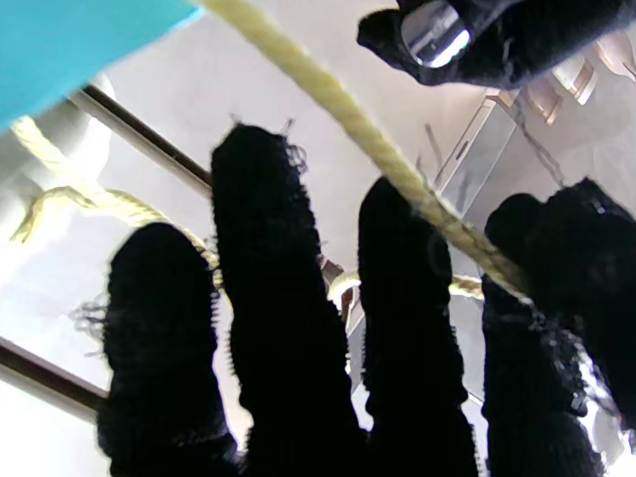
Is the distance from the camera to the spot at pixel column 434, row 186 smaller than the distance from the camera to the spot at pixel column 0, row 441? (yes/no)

no

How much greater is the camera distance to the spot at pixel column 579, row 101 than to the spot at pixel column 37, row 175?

Around 0.437 meters, I think.

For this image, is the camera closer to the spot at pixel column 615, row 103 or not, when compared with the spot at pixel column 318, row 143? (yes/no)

no

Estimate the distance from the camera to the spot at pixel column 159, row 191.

Roughly 0.482 meters from the viewpoint.

